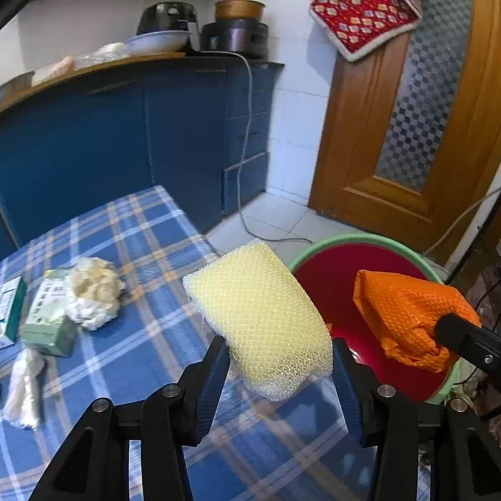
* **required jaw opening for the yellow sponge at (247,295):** 46 mm.
